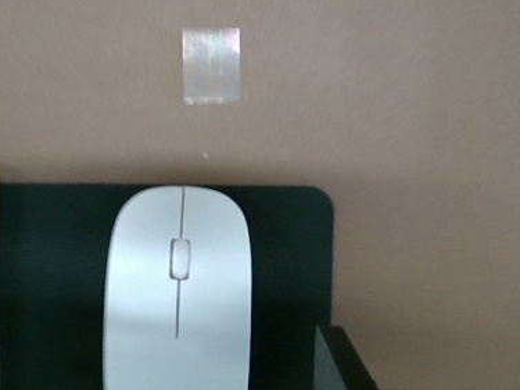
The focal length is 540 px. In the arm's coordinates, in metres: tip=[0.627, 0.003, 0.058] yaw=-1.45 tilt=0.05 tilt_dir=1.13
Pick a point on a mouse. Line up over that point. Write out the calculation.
Mouse: pixel (179, 254)
Where the gripper would land: (169, 291)
Gap right in the picture ≈ 0.004 m
Gap up in the picture ≈ 0.014 m
Picture right, in the arm's axes = (cos(yaw), sin(yaw)) = (cos(-1.45), sin(-1.45)) = (0.121, -0.993)
Picture up, in the arm's axes = (-sin(yaw), cos(yaw)) = (0.993, 0.121)
Move = gap right · picture right + gap up · picture up = 0.004 · (0.121, -0.993) + 0.014 · (0.993, 0.121) = (0.014, -0.002) m
New position = tip + move = (0.627, 0.003) + (0.014, -0.002) = (0.641, 0.001) m
Distance to move = √(0.014² + (-0.002)²) = 0.014 m
Already lined up (within 0.02 m)? 0.014 < 0.02, so yes
